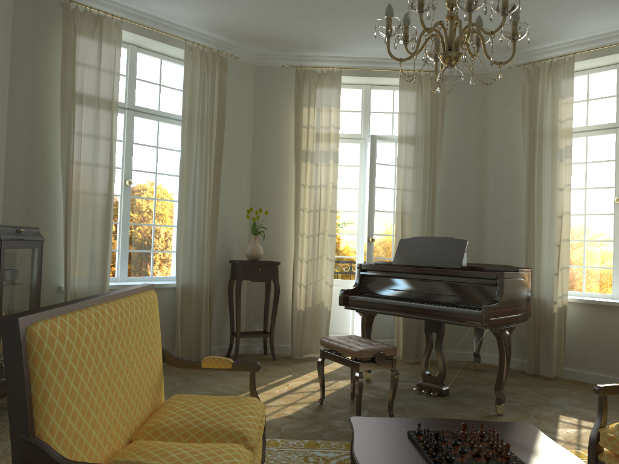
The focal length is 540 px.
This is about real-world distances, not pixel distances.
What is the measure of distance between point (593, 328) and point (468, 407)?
1966 millimetres

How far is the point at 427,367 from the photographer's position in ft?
16.5

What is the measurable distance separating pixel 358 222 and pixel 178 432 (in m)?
4.88

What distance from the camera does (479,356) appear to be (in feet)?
19.4

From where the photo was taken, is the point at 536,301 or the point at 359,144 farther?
the point at 359,144

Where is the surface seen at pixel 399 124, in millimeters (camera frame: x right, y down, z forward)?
(1064, -1279, 6352)

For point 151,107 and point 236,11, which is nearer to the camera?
point 236,11

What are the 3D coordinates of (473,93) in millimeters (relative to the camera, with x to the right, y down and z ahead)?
(1993, -1691, 6536)

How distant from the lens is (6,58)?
4576 millimetres

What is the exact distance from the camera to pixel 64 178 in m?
4.79

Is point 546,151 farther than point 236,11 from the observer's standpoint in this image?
Yes

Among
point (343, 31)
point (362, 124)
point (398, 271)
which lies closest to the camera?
point (398, 271)

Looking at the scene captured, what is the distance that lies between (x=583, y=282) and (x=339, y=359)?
3306 mm

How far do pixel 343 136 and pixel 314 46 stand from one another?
1.20 meters

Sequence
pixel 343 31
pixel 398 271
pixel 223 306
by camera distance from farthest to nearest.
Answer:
pixel 223 306 → pixel 343 31 → pixel 398 271

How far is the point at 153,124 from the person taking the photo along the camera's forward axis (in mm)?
5942

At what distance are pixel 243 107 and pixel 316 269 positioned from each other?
83.4 inches

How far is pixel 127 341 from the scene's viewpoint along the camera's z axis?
2.17 m

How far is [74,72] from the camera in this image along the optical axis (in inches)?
190

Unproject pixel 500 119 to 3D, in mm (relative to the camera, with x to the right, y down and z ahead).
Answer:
(2268, -1333, 6374)

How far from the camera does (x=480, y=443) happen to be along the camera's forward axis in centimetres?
218

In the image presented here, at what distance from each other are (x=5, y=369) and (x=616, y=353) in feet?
18.4

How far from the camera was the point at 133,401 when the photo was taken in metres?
2.19
